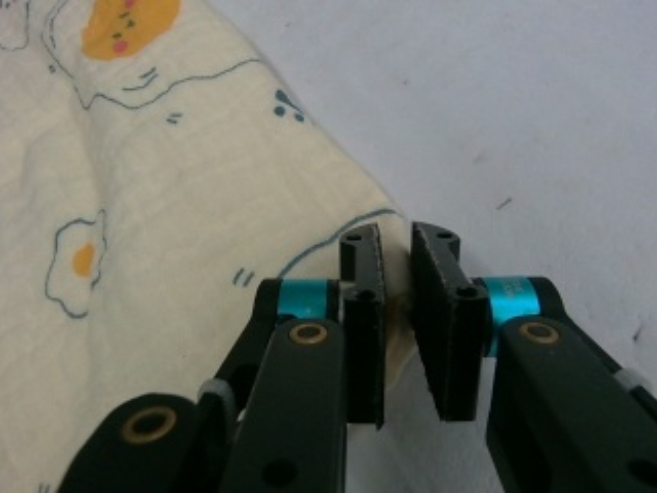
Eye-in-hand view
<question>How far does the spot at (436, 40) lie from the point of view of this shot, in cm? Roughly is fine. Digits only.</question>
<answer>13</answer>
<question>Which is the far one, the spot at (224, 62) or the spot at (446, 395)?</question>
<answer>spot at (224, 62)</answer>
<question>Camera-to-spot at (138, 200) range, in cm? Roughly is fine. Digits only.</question>
<answer>12</answer>
<question>Tell me how far into the scene the spot at (446, 352) sits, measured from the camera. I need it in cm. Roughly is fine. Digits only.</question>
<answer>7</answer>
<question>What's the distance to the spot at (651, 175) from the camera position, in cm? Roughly is fine. Digits only.</question>
<answer>10</answer>
<question>The spot at (545, 171) — depth, in cm? Roughly is fine. Digits only.</question>
<answer>11</answer>
<question>How far apart are the spot at (446, 395) and the spot at (545, 171) in real space, point to point, in cm? Roughly is fine. Digits only.</question>
<answer>7</answer>
<question>Next, the distance between the spot at (651, 175) and the spot at (446, 352). I need it in cm. Roughly is fine. Digits only.</question>
<answer>7</answer>
